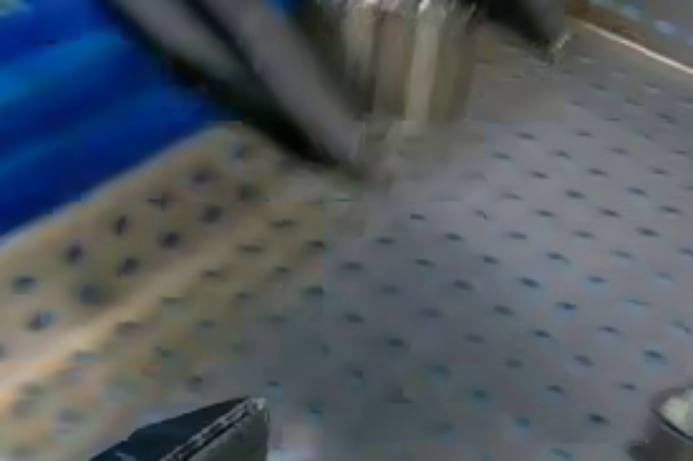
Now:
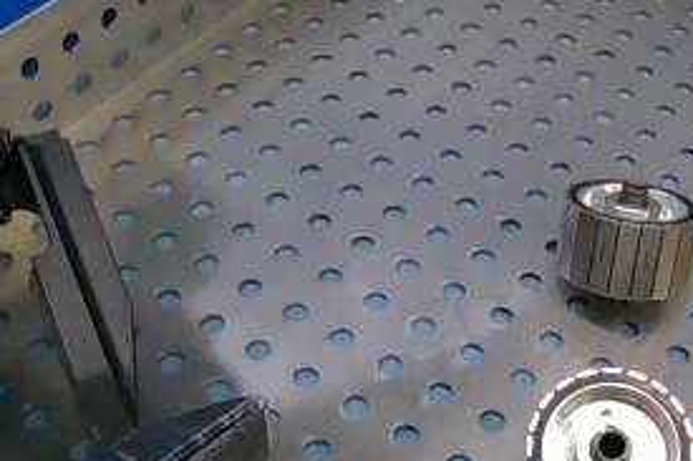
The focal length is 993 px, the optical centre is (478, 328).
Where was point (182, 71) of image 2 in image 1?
[276, 225]
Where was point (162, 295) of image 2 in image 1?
out of view
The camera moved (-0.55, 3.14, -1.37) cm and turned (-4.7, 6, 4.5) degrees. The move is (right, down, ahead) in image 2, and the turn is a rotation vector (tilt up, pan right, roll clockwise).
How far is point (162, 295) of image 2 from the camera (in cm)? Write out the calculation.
Match in image 1: out of view, so can't triangulate
Depth: about 26.2 cm
